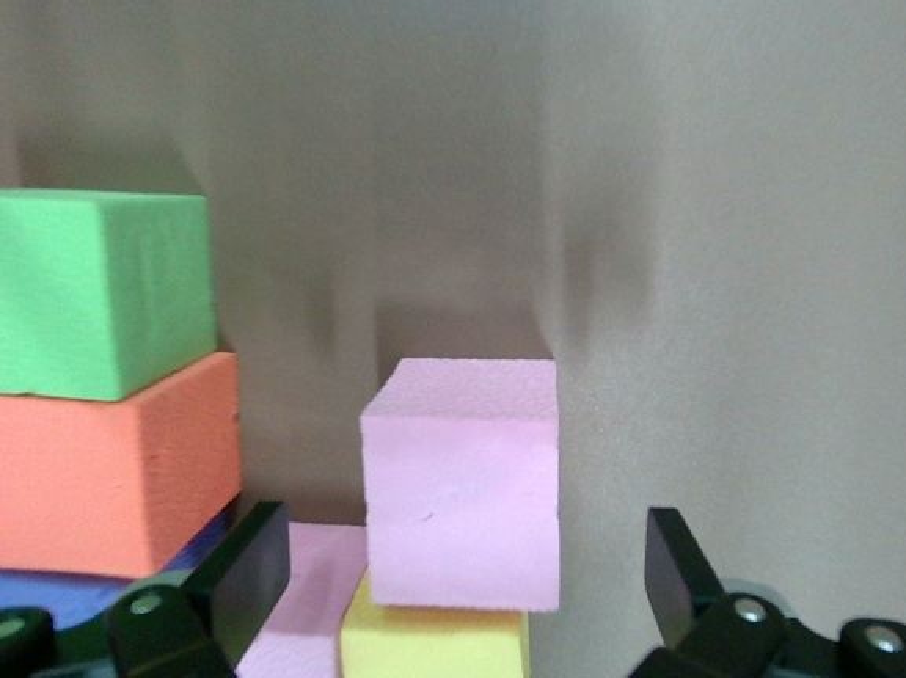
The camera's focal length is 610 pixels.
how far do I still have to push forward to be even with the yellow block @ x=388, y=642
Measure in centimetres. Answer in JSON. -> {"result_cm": 0.6}
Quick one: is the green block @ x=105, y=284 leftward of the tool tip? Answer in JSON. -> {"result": true}
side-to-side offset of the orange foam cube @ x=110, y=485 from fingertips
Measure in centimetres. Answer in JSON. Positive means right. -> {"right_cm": -11.2}
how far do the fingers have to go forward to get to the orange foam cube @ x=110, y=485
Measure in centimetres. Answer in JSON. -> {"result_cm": 2.3}
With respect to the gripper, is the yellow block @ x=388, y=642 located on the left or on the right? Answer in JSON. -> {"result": "left"}
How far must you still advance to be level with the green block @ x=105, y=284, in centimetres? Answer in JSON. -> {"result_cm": 1.6}
